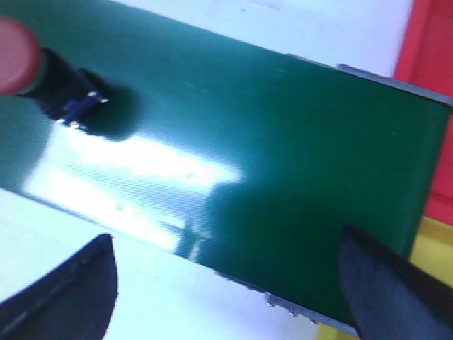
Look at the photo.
From the hand's current position, the red button is to the left.
The red button lies ahead of the gripper tips, along the gripper axis, by 72 millimetres.
In the gripper frame, the red button's up/down displacement from the approach line is 65 millimetres up.
